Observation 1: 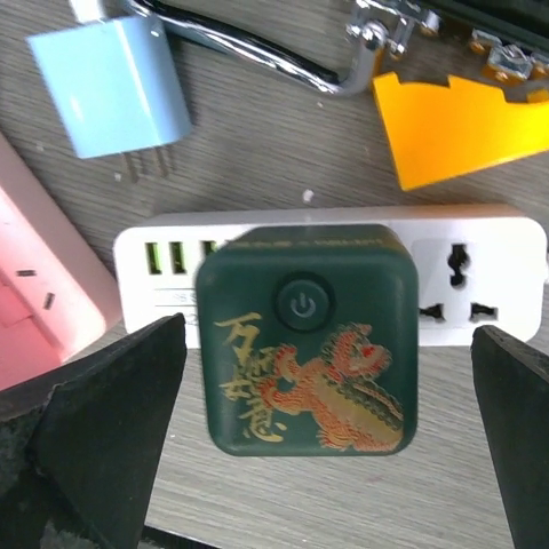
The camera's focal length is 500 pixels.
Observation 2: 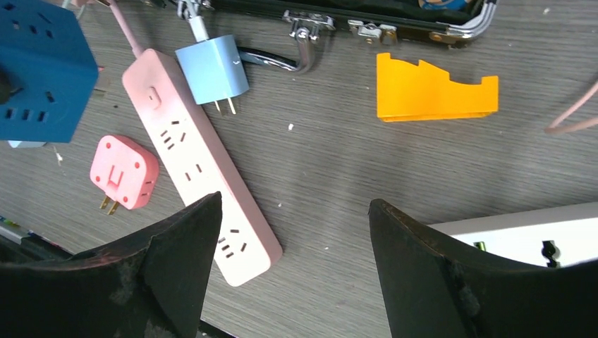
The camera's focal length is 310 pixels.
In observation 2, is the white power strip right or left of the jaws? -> left
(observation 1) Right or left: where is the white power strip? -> right
